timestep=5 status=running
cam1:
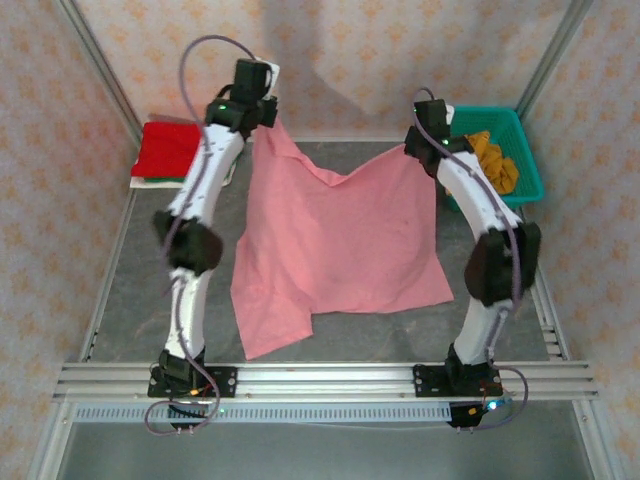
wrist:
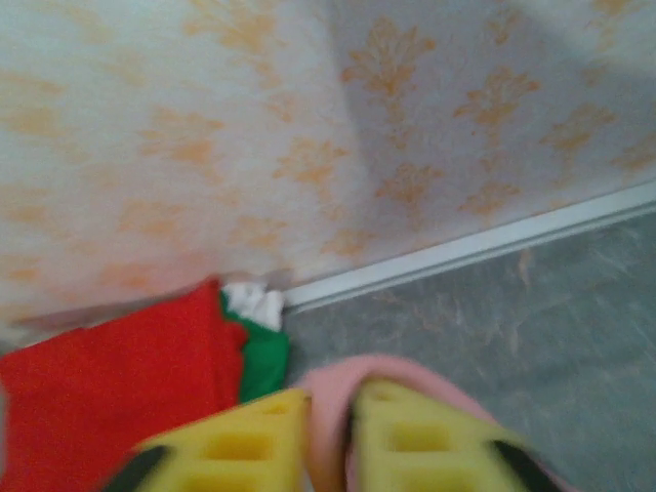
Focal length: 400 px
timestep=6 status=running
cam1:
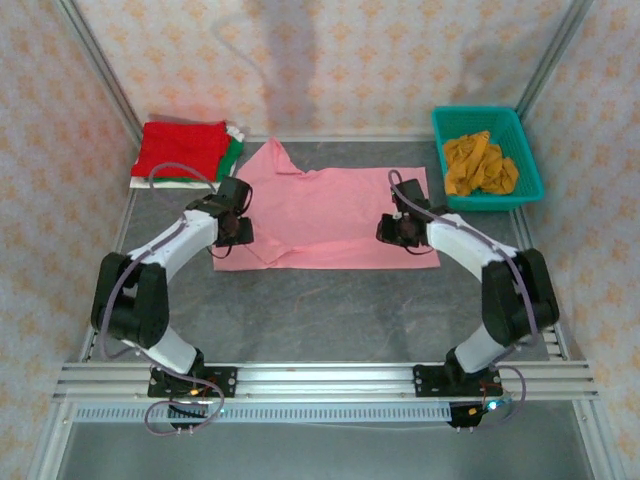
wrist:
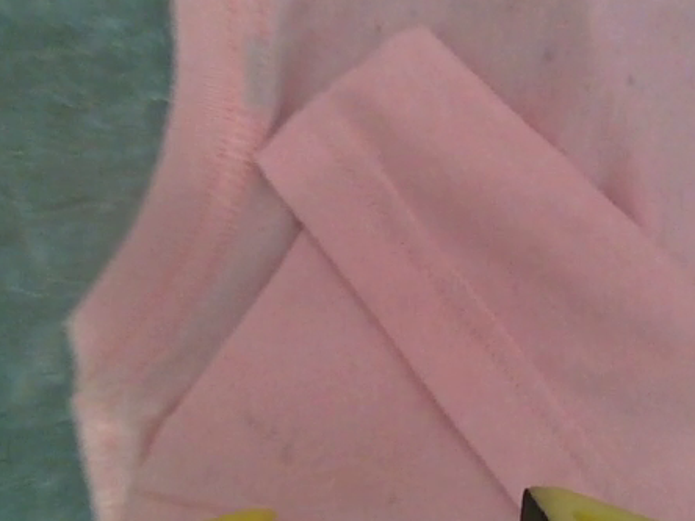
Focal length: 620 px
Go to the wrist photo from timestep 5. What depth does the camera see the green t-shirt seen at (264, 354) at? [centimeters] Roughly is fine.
About 39 centimeters
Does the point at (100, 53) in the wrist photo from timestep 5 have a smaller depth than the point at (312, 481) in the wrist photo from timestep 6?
No
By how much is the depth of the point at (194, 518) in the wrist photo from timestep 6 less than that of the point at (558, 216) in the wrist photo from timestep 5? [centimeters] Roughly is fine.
24 centimeters
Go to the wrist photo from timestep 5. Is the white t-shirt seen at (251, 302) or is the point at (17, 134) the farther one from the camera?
The white t-shirt seen at (251, 302)
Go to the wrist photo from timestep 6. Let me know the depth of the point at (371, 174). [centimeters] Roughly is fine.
About 16 centimeters
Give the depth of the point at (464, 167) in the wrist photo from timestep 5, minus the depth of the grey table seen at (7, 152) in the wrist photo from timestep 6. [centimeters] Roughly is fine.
18 centimeters
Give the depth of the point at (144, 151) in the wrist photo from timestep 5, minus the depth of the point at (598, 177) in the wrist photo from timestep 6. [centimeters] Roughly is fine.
12 centimeters
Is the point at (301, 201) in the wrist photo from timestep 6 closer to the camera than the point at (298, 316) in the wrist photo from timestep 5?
Yes
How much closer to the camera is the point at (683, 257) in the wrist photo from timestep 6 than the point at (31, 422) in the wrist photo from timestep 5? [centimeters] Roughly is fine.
24 centimeters
